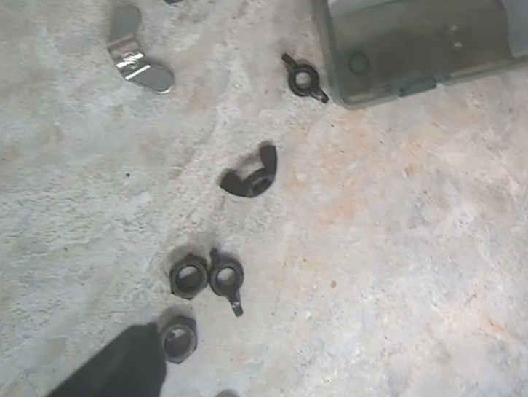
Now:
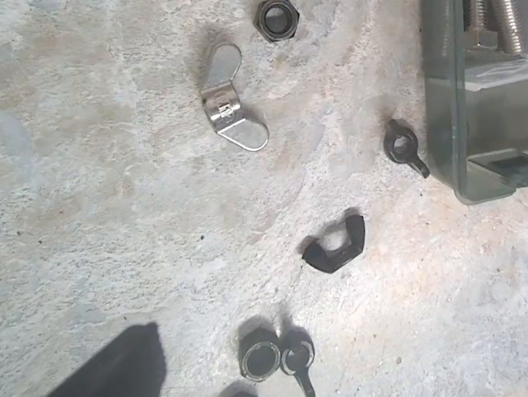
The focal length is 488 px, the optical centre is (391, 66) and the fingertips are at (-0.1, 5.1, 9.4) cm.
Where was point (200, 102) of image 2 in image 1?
[112, 58]
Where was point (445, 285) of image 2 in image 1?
[370, 209]
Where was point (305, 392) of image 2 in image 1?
[233, 307]
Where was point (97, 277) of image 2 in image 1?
[39, 214]
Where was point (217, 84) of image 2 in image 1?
[120, 38]
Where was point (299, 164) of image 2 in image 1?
[209, 105]
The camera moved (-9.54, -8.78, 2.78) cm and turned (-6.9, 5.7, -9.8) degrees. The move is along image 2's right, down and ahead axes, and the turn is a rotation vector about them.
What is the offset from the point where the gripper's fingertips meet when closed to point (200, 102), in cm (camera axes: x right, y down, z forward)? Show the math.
Same point in image 1: (112, 58)
Lens distortion: small
With the camera's turn undone = (112, 58) rotated by (6.9, -5.7, 9.8) degrees = (50, -59)
Parallax in y = -59 − 102 = -161 px
Pixels from centre = -59 − 66 = -125 px
Depth = (focal length × move down − pixels from centre × move ahead) / parallax = (488 × (-8.78) − (-125) × 2.78) / (-161) = (-4284.64 − (-347.5)) / (-161) = -3937.14 / (-161) = 24.5 cm
Right of the camera = (x − centre x) × depth / focal length = (200 − 391) × 24.5 / 488 = -9.6 cm
Down from the camera = (y − centre y) × depth / focal length = (102 − 66) × 24.5 / 488 = 1.8 cm
Offset = (right, down, depth) − fingertips = (-9.6, 1.8, 24.5) − (-0.1, 5.1, 9.4) = (-9.5, -3.3, 15.1) cm
Is that point where the fingertips would close? no
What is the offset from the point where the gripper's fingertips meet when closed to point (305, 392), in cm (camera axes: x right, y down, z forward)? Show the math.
Same point in image 1: (233, 307)
Lens distortion: small
With the camera's turn undone = (233, 307) rotated by (6.9, -5.7, 9.8) degrees = (152, 212)
Parallax in y = 212 − 392 = -180 px
Pixels from centre = 212 − 66 = 146 px
Depth = (focal length × move down − pixels from centre × move ahead) / parallax = (488 × (-8.78) − 146 × 2.78) / (-180) = (-4284.64 − 405.88) / (-180) = -4690.52 / (-180) = 26.1 cm
Right of the camera ≈ -4.6 cm
Down from the camera ≈ 16.2 cm
Offset = (right, down, depth) − fingertips = (-4.6, 16.2, 26.1) − (-0.1, 5.1, 9.4) = (-4.5, 11.1, 16.7) cm
Is that point where the fingertips would close? no
